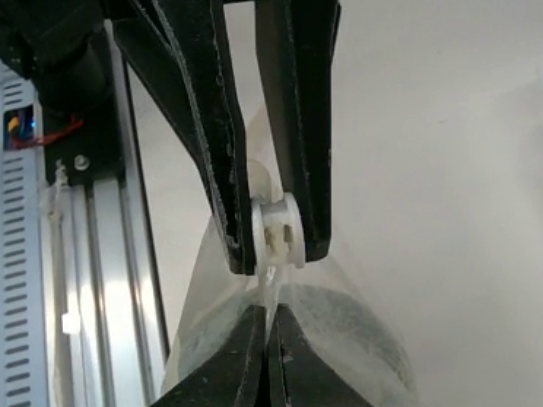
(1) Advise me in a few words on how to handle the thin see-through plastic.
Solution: Pull gently to avoid tearing.
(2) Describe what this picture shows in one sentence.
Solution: Black gripper fingers hold a small white piece in front of clear, filmy plastic, with metal rails to the left on a pale surface.
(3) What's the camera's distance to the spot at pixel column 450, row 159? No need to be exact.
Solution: Approximately 0.50 m.
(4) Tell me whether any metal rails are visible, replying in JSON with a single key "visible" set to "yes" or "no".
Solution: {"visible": "yes"}
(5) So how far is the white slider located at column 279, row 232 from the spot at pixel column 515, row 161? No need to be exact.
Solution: My estimate is 0.43 m.
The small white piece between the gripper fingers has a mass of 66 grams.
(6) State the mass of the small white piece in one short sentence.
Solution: The small white piece has a mass of 66 grams.
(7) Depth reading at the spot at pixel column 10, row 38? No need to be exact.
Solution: It's roughly 0.45 m from the lens.
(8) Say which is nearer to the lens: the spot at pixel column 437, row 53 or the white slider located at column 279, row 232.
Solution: The white slider located at column 279, row 232, by the look of it.
